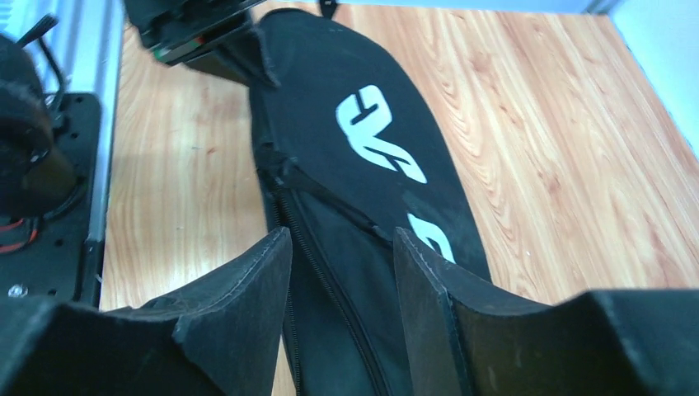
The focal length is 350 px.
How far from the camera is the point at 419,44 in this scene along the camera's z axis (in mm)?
464

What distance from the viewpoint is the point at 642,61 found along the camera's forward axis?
54.0 centimetres

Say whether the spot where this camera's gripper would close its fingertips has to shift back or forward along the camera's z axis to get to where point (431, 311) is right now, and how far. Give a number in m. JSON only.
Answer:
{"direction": "back", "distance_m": 0.063}

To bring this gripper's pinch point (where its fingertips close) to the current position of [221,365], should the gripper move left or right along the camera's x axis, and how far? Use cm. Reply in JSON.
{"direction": "left", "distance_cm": 1.8}

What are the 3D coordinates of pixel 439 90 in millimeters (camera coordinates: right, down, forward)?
(116, -130, 436)

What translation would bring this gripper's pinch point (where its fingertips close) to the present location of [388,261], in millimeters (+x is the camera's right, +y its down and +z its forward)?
(37, 29, 105)

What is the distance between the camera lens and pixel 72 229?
11.26 inches

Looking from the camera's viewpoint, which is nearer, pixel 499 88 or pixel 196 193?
pixel 196 193

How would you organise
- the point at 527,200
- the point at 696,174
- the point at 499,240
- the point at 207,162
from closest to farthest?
1. the point at 207,162
2. the point at 499,240
3. the point at 527,200
4. the point at 696,174

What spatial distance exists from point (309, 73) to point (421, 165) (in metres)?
0.131

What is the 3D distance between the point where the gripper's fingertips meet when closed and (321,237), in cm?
9.4

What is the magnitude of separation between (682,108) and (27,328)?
0.710 metres

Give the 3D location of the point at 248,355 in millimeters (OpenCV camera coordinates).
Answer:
(-23, 38, 84)

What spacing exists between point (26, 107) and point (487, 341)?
10.51 inches

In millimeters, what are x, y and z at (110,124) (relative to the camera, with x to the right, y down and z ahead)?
(-226, -69, 338)

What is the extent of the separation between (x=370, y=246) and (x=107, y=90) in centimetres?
30.9

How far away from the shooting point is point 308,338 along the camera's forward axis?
272 mm

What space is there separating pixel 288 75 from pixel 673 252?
0.466 metres

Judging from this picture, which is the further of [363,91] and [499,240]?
[499,240]

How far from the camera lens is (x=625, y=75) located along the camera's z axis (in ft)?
1.700

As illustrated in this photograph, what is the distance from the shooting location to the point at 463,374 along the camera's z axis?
6.4 centimetres

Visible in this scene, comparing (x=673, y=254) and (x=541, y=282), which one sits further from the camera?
(x=673, y=254)

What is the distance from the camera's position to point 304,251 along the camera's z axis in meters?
0.245

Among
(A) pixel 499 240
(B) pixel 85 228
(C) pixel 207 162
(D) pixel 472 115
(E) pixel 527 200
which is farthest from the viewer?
(D) pixel 472 115

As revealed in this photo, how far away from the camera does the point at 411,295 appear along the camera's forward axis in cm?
11.3

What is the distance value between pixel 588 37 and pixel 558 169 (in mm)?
272

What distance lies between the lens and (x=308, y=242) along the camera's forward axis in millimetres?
239
